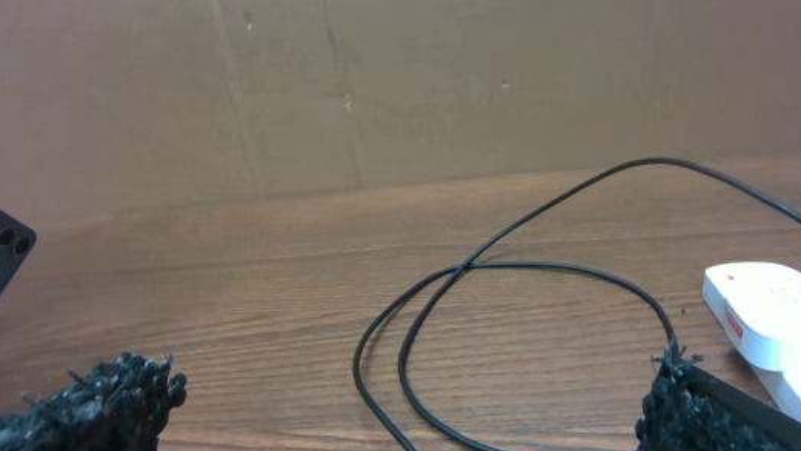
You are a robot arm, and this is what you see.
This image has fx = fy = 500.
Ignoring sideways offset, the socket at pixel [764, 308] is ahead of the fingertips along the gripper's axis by 6.3 inches.
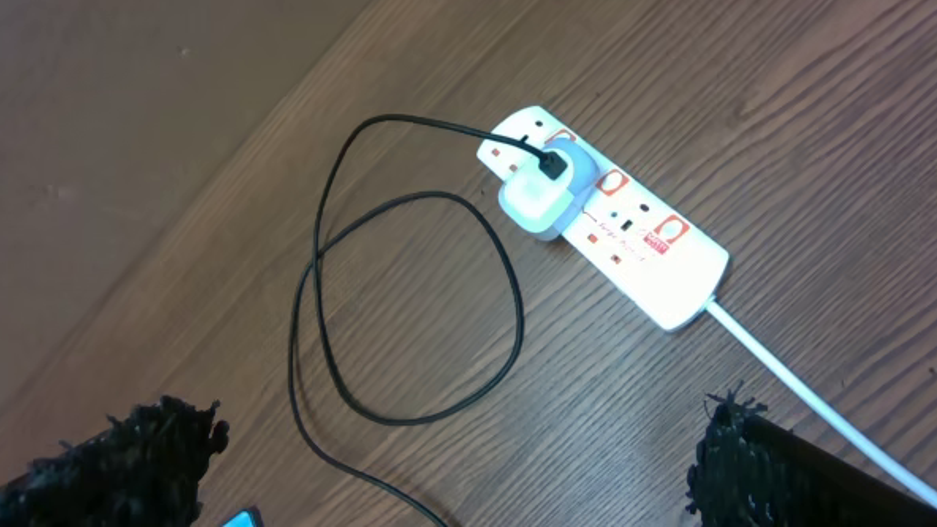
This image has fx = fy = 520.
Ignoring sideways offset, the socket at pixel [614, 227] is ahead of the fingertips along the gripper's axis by 10.3 inches.
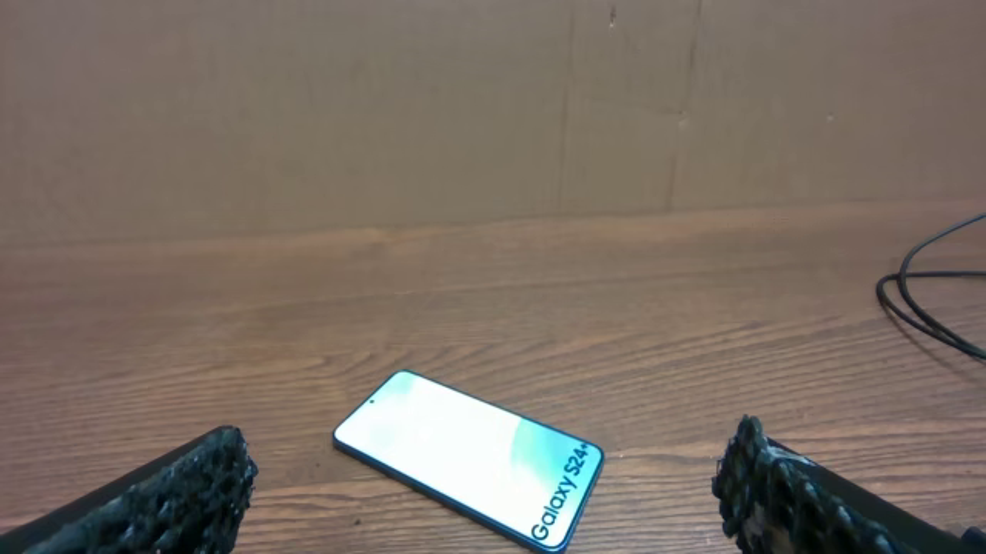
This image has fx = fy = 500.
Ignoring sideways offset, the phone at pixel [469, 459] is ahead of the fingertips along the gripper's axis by 5.8 inches.
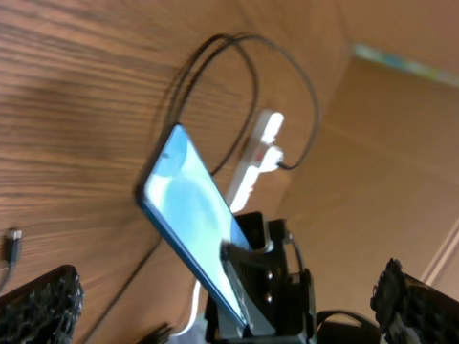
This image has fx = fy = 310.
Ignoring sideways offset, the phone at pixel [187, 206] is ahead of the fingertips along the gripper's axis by 4.0 inches.
